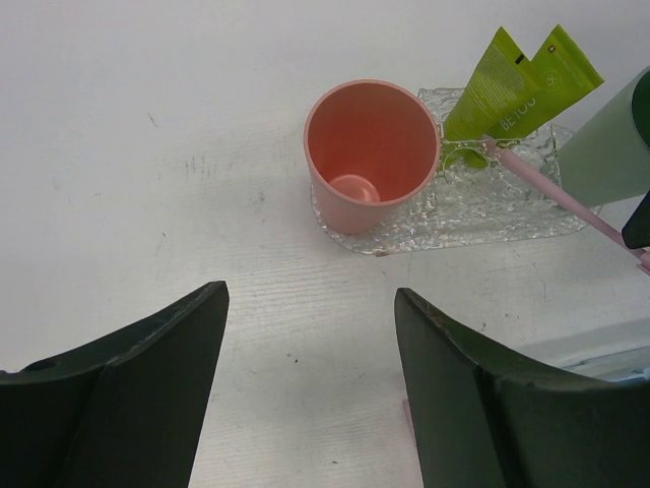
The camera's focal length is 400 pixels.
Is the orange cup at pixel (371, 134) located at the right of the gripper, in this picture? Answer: yep
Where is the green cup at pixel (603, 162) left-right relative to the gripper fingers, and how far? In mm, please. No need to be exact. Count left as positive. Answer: -216
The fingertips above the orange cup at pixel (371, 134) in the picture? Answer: nope
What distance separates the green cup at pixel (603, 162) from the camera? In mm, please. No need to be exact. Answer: 300
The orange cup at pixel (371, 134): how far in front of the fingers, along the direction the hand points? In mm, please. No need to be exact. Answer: 187
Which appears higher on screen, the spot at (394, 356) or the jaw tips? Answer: the jaw tips
